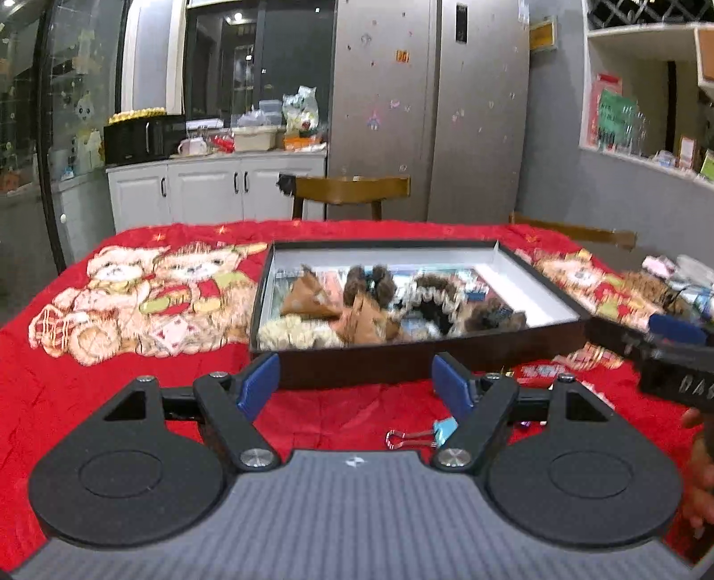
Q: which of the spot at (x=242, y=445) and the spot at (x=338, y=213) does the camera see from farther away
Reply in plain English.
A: Looks like the spot at (x=338, y=213).
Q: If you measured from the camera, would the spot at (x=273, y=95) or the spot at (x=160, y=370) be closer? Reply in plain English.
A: The spot at (x=160, y=370) sits closer.
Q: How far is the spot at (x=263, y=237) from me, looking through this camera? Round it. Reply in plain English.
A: 21 in or so.
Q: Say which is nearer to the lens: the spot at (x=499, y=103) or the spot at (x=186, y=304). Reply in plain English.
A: The spot at (x=186, y=304) is closest.
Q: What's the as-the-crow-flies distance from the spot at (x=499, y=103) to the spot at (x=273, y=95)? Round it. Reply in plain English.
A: Looks like 54 in.
